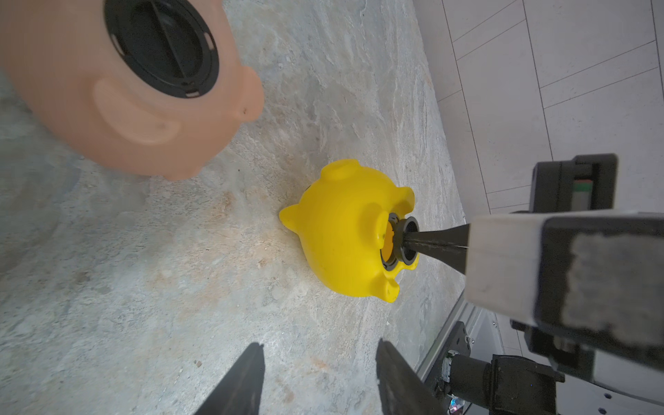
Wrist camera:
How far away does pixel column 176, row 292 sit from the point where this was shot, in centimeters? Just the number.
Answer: 17.0
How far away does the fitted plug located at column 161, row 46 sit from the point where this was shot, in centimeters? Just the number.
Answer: 10.4
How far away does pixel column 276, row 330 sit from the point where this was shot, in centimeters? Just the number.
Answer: 21.7
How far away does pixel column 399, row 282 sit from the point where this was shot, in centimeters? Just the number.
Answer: 35.5
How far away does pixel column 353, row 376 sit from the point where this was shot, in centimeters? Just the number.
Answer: 27.3
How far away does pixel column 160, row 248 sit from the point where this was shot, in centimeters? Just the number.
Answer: 16.6
